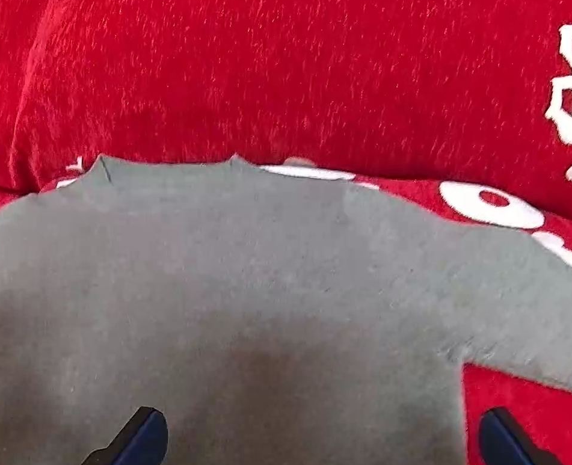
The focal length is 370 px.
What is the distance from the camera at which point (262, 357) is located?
179 mm

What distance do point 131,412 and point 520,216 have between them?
0.377 meters

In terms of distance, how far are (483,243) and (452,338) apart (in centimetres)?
10.5

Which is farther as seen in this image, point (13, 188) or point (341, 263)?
point (13, 188)

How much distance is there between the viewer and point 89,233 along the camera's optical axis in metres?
0.277

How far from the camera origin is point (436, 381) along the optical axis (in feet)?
0.512

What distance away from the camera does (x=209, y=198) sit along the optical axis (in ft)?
1.023

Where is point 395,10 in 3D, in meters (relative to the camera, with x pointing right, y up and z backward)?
(0.086, 0.197, -0.270)

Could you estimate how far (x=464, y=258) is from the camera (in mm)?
242

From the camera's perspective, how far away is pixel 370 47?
0.285 meters

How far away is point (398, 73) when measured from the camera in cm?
29.2

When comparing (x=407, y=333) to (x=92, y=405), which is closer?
(x=92, y=405)

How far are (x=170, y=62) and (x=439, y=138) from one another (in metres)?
0.254

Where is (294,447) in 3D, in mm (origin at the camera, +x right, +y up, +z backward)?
(2, -90, -138)

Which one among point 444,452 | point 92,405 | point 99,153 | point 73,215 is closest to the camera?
point 444,452

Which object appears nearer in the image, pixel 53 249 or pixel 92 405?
pixel 92 405

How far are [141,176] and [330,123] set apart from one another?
188 mm

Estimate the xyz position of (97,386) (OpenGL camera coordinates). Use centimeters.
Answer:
(-10.0, -7.4, -16.2)

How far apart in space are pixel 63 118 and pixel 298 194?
266 millimetres

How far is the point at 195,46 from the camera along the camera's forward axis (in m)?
0.294

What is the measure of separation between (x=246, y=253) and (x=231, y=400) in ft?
0.364

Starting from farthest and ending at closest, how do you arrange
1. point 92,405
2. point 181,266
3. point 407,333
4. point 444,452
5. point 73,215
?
point 73,215, point 181,266, point 407,333, point 92,405, point 444,452

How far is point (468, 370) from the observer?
0.174 metres
